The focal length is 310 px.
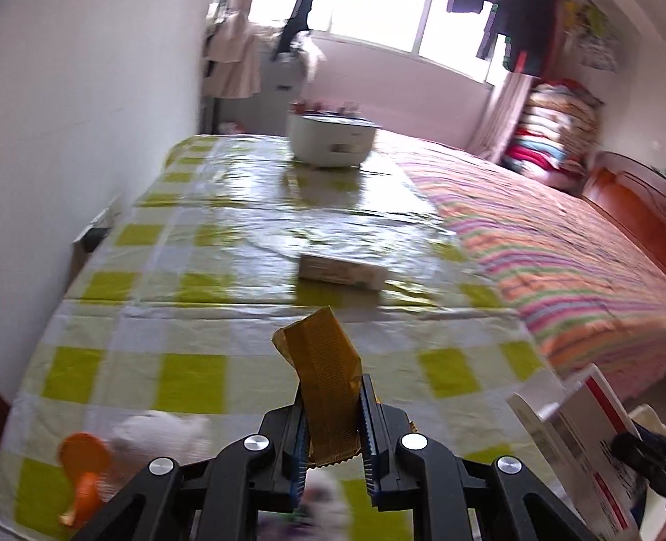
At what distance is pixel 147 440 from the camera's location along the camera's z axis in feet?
0.39

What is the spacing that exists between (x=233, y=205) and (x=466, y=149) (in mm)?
2844

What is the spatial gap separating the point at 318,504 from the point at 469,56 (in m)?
3.21

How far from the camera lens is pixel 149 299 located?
26.6 centimetres

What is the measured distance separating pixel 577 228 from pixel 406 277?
41.38 inches

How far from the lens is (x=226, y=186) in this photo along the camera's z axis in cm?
51.1

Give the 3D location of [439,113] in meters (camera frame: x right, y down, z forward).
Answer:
(0.956, -1.460, 2.475)

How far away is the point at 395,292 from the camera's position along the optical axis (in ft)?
1.14

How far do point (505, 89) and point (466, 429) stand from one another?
10.004 feet

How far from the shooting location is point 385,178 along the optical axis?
711 millimetres

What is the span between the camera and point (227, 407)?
0.20 m

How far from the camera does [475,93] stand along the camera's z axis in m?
2.36

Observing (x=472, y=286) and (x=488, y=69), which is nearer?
(x=472, y=286)

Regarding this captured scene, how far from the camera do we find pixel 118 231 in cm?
35.0

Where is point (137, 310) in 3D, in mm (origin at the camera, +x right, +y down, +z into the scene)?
(-185, 33, 251)

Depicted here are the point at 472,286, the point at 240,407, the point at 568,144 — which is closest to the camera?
the point at 240,407

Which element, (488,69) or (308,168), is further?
(488,69)

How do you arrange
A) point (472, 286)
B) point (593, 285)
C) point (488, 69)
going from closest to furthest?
point (472, 286) < point (593, 285) < point (488, 69)

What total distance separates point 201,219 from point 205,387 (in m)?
0.27

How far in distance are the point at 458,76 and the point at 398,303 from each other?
9.429 feet

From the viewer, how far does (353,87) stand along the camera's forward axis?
2.27 meters

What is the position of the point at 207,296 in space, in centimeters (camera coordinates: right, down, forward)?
(-12.2, 2.3, 28.6)

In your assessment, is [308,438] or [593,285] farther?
[593,285]
